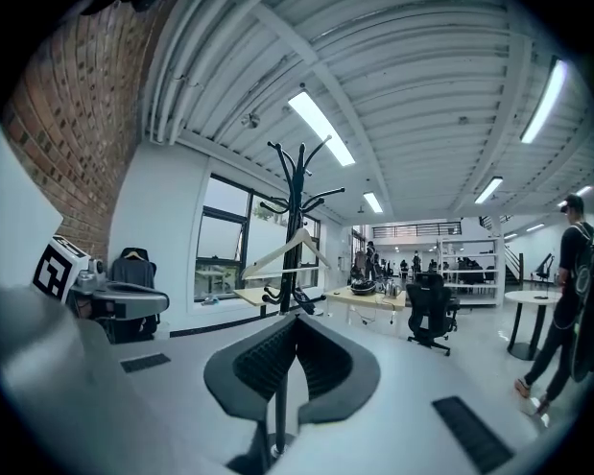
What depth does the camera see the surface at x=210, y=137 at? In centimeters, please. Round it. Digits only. 180
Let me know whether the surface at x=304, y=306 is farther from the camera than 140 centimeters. yep
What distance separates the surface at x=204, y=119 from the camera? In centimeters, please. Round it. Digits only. 144
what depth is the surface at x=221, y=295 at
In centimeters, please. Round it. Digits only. 229
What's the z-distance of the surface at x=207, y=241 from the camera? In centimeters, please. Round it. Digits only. 214
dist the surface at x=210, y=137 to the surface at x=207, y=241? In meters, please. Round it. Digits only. 1.65
